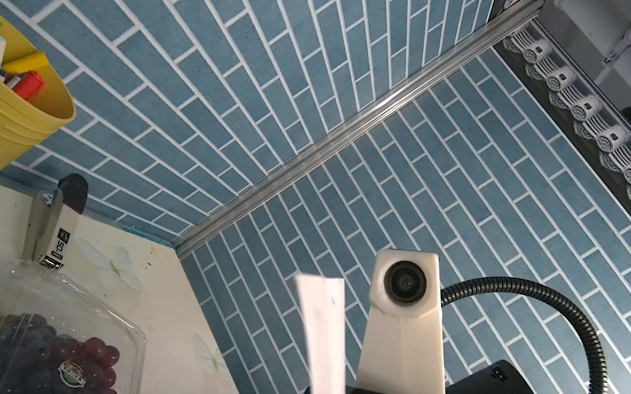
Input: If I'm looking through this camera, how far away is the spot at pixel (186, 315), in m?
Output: ~0.684 m.
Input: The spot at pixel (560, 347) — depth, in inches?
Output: ~24.9 in.
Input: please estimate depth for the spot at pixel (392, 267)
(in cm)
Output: ~15.9 cm.
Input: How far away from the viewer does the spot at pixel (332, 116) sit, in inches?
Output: ~32.4 in.
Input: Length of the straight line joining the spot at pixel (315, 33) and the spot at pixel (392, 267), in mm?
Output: ~546 mm.
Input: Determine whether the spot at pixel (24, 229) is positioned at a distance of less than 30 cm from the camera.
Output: No.
